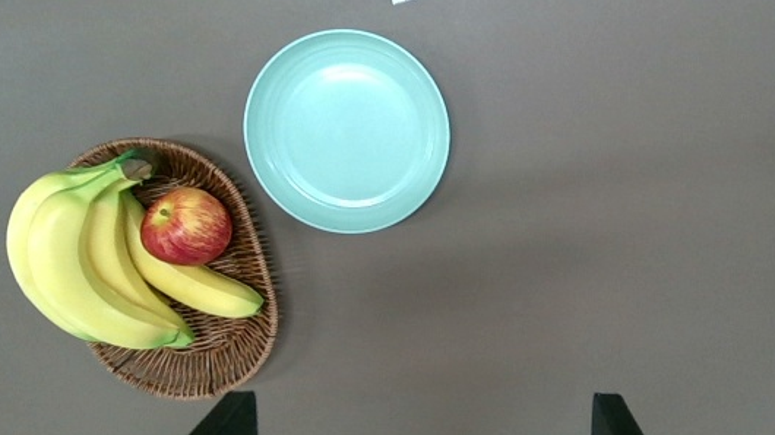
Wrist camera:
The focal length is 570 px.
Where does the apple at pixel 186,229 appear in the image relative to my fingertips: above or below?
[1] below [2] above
[2]
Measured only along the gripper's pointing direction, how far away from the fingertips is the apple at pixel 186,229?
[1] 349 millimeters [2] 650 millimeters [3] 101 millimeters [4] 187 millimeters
[1]
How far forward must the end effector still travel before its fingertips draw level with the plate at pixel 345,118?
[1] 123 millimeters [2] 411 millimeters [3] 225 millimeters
[2]
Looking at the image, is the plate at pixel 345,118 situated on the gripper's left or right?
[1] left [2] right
[1]
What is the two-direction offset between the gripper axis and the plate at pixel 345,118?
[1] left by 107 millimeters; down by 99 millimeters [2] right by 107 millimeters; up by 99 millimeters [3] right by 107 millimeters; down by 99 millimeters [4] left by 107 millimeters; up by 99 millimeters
[4]
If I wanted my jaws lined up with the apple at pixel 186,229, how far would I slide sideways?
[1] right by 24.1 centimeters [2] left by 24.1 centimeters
[2]
